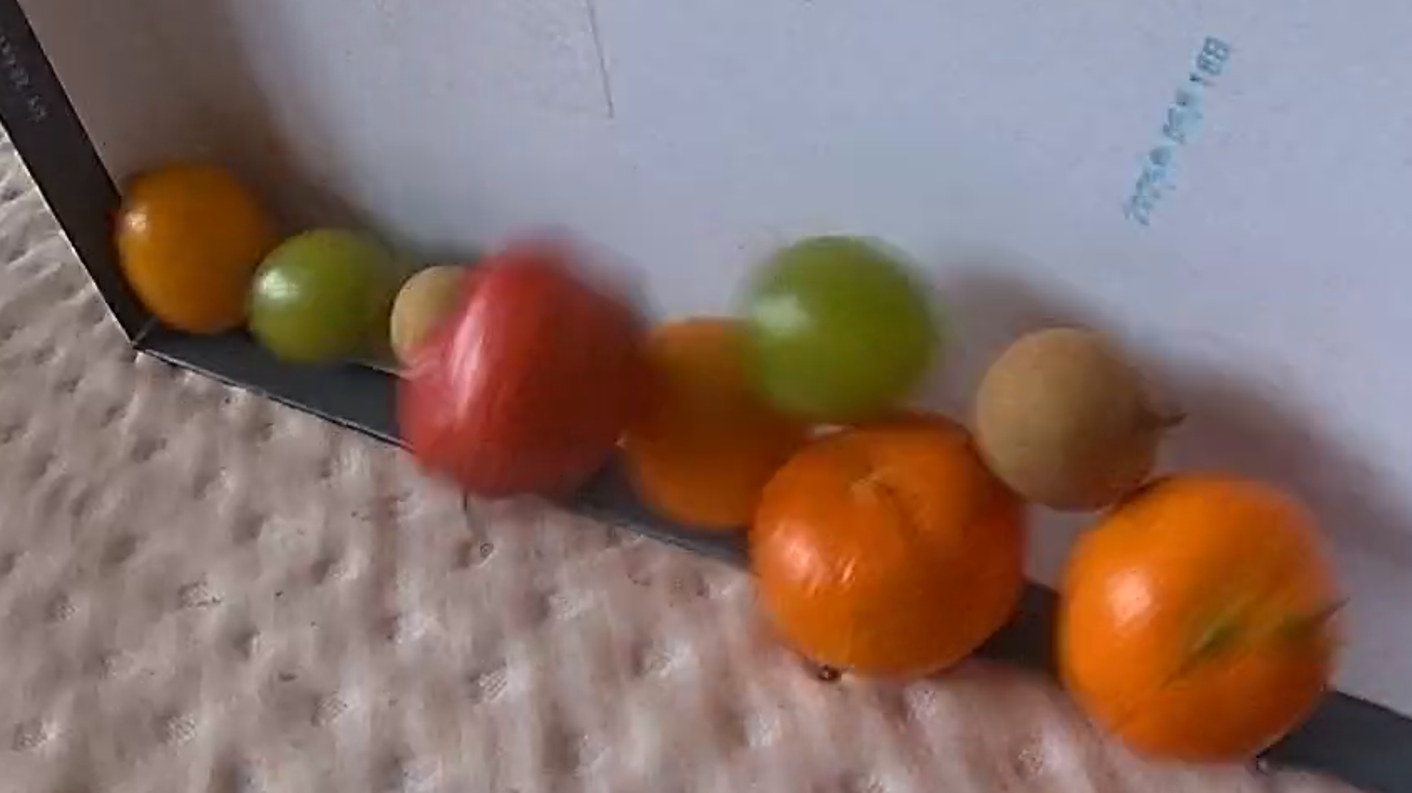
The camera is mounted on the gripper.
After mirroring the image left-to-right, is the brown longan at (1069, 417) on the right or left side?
Left
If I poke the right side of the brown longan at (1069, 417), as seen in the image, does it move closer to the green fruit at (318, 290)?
Yes
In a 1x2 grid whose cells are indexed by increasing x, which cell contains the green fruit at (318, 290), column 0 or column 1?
Column 0
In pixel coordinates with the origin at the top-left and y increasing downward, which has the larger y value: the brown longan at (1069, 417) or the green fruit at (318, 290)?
The brown longan
